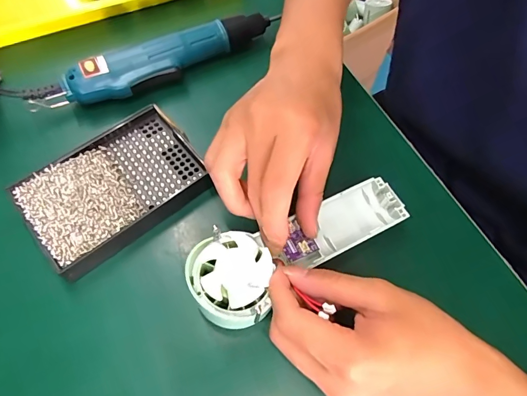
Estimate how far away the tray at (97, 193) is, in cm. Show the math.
Edges: (34, 237), (186, 137)
True size parallel to the image plane ≈ 15.0 cm
Apparent size = √((186 - 34)² + (237 - 137)²) = 182 px
Focal length ≈ 380 px
Depth = focal length × true size / apparent size = 380 × 15.0 / 182 = 31.3 cm
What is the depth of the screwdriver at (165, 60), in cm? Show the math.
Edges: (24, 93), (280, 18)
True size parallel to the image plane ≈ 26.0 cm
Apparent size = √((280 - 24)² + (93 - 18)²) = 267 px
Depth = focal length × true size / apparent size = 380 × 26.0 / 267 = 37.0 cm
